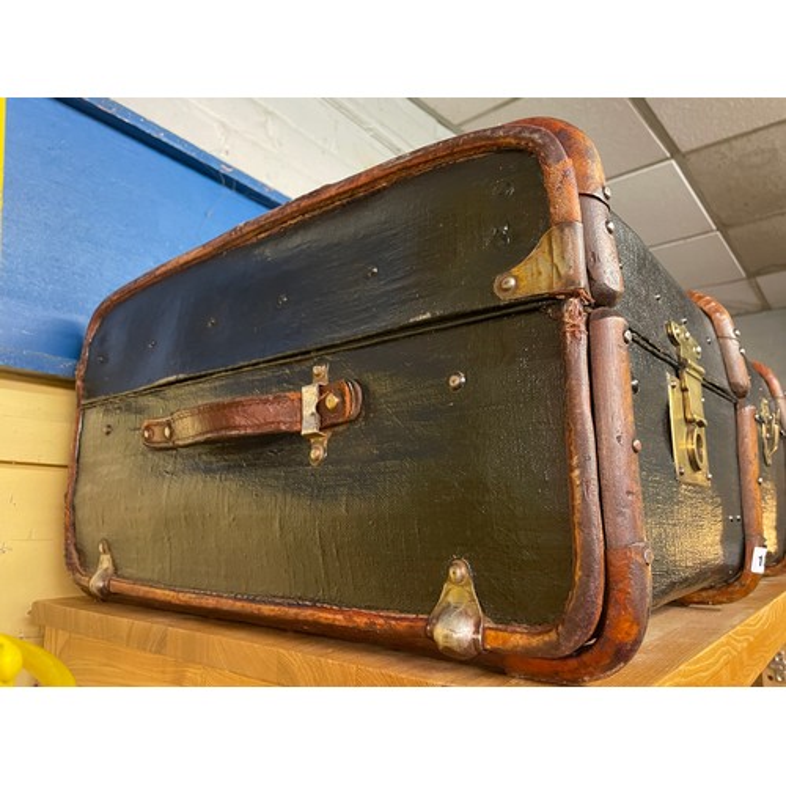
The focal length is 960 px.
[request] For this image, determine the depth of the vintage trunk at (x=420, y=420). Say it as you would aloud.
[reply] sixty-seven centimetres
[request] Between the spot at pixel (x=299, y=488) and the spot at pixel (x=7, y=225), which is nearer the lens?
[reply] the spot at pixel (x=299, y=488)
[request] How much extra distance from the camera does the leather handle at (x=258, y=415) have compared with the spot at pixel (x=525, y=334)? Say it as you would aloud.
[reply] eleven centimetres
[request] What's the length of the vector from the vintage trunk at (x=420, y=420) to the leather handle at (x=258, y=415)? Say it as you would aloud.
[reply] fourteen centimetres
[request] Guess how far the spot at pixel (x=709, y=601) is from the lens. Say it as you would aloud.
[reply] eighty-nine centimetres
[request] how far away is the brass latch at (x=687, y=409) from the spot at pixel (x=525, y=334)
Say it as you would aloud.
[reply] twenty centimetres
